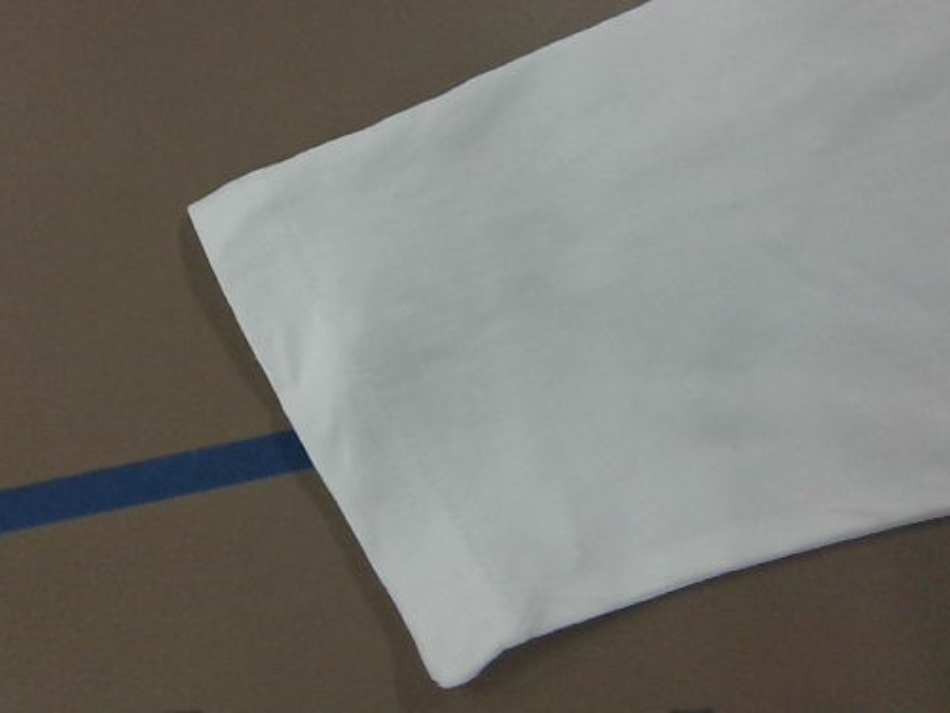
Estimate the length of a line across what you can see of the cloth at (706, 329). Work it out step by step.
Real size ≈ 14.0 cm
Opposite edges: (580, 33), (801, 549)
Apparent size = √((801 − 580)² + (549 − 33)²) = 561 px
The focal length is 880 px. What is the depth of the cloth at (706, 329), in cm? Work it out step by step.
Depth = focal length × real size ÷ apparent size = 880 × 14.0 ÷ 561 = 22.0 cm
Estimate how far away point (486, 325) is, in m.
0.22
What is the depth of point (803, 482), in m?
0.21
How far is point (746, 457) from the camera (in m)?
0.21
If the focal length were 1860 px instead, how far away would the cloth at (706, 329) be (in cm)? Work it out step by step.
Depth = focal length × real size ÷ apparent size = 1860 × 14.0 ÷ 561 = 46.4 cm
